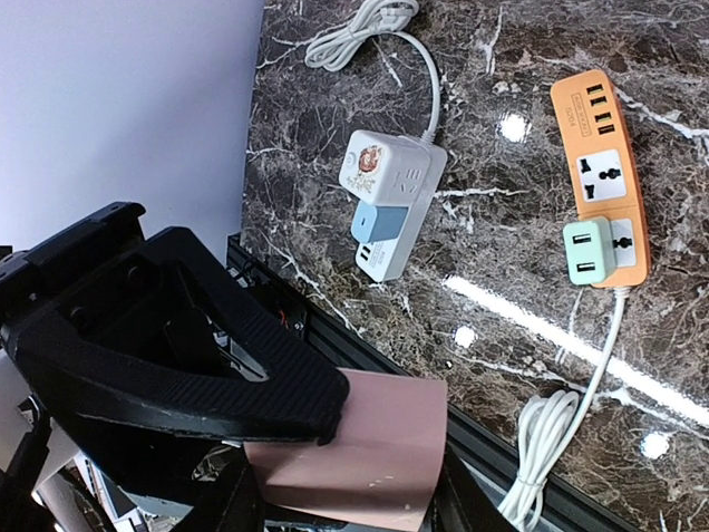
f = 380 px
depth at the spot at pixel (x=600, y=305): 10.6 inches
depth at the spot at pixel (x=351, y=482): 2.9 inches
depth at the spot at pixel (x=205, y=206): 28.4 inches
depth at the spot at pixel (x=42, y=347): 2.6 inches
